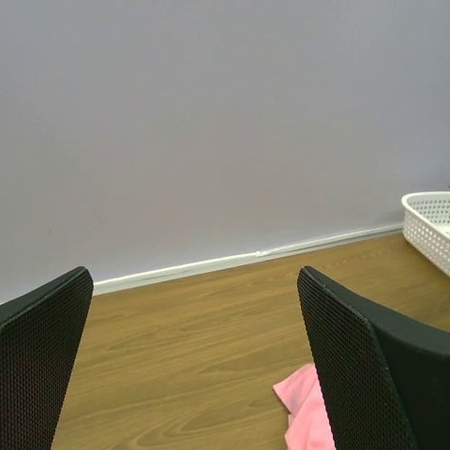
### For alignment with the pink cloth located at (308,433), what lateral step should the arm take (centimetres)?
12.0 to the right

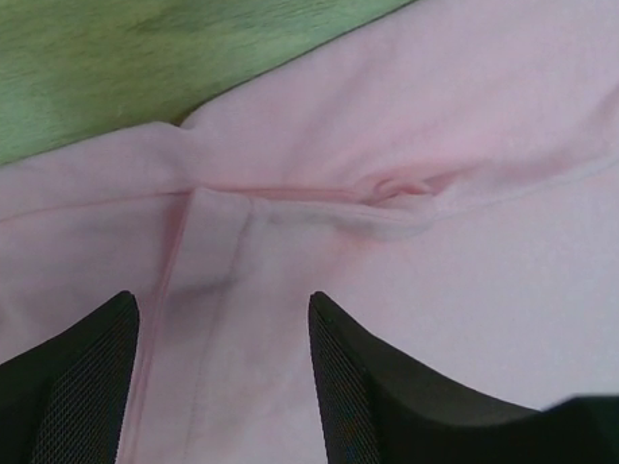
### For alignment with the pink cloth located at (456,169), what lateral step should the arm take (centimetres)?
8.4 to the right

